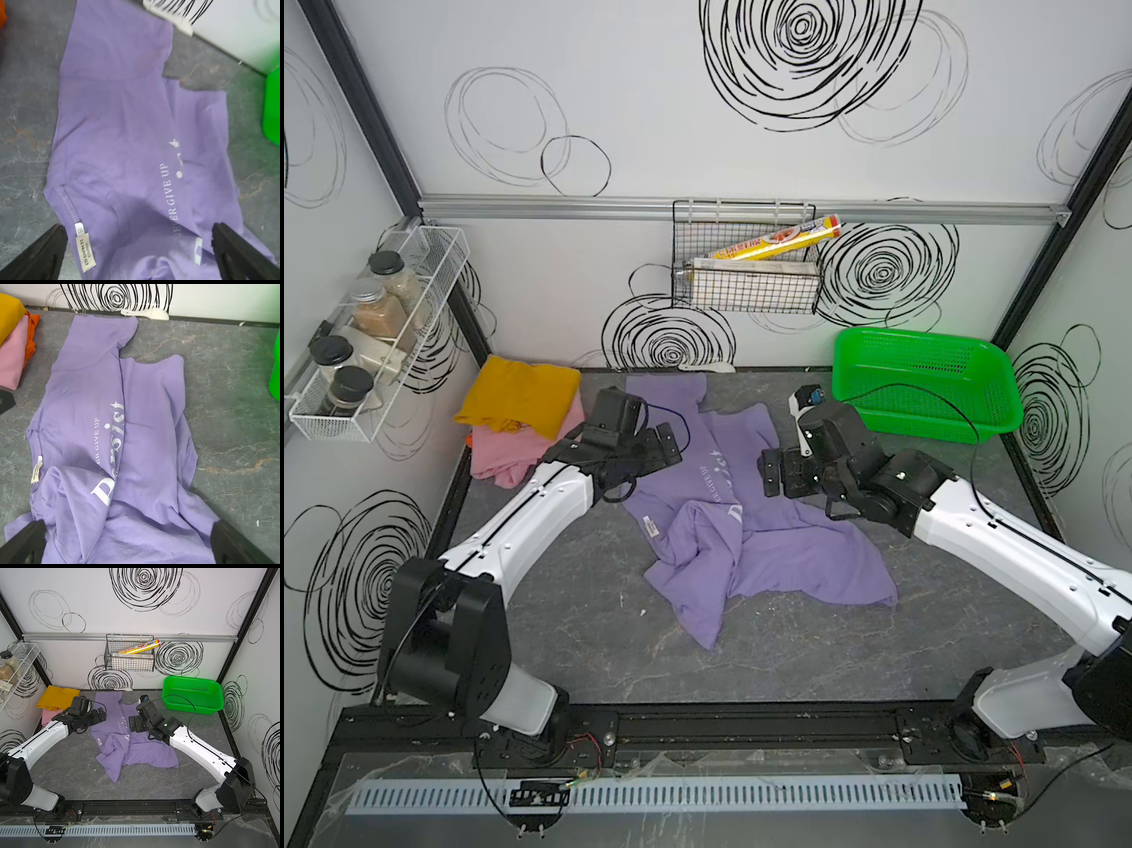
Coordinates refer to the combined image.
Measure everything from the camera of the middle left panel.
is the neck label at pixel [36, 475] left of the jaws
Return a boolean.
True
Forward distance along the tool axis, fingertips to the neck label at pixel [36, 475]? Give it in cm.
21.0
